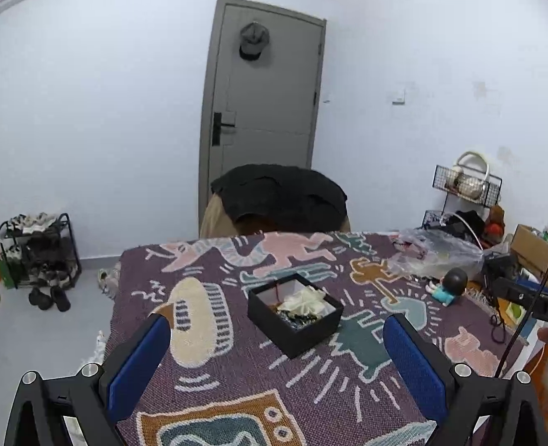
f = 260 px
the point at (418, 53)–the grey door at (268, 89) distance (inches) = 42.4
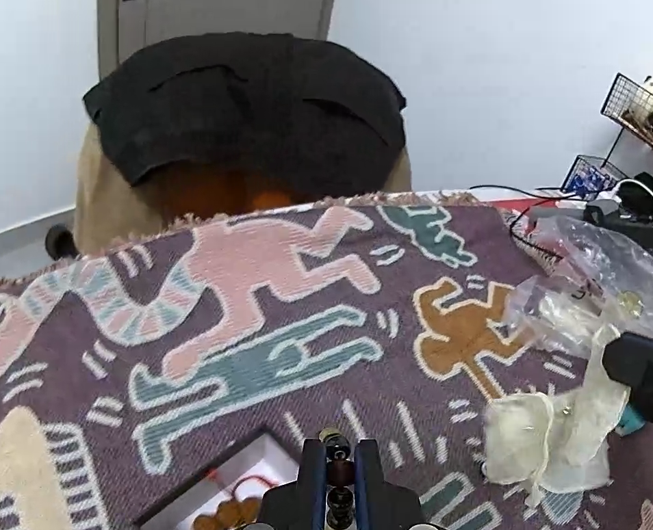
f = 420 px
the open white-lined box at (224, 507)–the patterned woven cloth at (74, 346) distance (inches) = 7.9
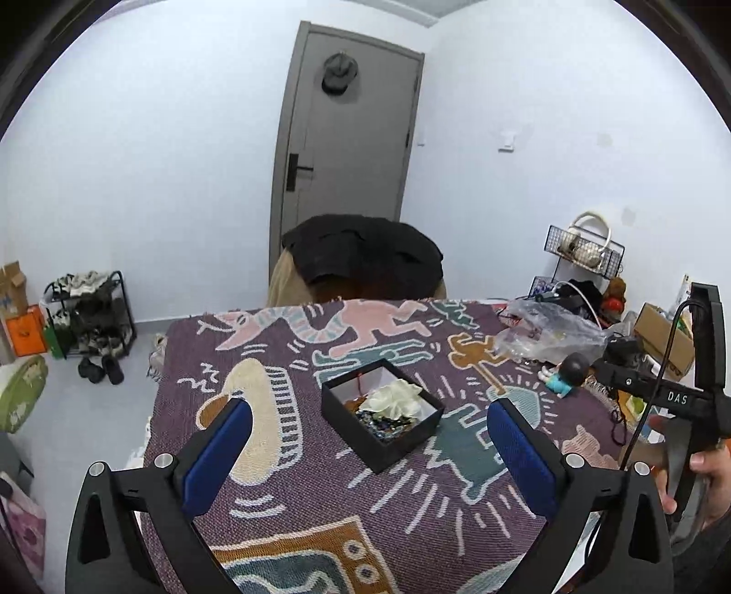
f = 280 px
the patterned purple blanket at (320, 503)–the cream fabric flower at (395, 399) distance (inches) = 5.9
